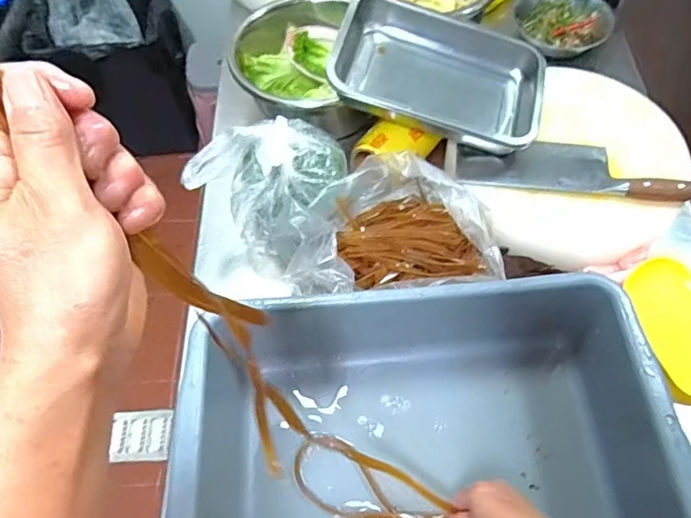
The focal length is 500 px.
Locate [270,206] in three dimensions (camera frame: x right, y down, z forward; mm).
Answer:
(-94, -64, 672)

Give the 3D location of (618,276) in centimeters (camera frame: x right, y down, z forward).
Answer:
(40.2, 2.7, 69.9)

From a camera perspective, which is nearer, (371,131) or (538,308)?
(538,308)

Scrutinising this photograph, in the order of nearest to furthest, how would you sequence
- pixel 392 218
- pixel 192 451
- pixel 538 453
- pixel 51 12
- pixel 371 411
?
pixel 192 451, pixel 538 453, pixel 371 411, pixel 392 218, pixel 51 12

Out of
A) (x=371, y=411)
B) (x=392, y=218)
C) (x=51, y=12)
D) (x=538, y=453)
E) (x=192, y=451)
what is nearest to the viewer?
(x=192, y=451)

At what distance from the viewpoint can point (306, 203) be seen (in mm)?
680

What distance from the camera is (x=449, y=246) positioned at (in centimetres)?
68.6

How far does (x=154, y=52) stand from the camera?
5.062 ft

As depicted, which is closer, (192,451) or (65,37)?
(192,451)

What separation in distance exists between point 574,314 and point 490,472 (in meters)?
0.220

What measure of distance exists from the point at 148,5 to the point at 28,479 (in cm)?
156.1

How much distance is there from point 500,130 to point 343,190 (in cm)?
25.2

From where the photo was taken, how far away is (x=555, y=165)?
2.411 feet

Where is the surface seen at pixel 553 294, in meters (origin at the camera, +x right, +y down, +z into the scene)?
(0.254, 0.045, 0.583)

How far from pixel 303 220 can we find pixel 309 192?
0.081 m

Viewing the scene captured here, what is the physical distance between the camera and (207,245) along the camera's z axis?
0.780 m

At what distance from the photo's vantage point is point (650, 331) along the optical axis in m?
0.637

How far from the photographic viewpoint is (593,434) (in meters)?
0.575

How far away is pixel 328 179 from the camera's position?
68.4cm

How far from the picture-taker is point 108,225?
0.719 ft

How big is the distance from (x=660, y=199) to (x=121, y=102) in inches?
56.00

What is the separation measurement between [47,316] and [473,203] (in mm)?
501

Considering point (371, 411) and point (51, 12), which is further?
point (51, 12)
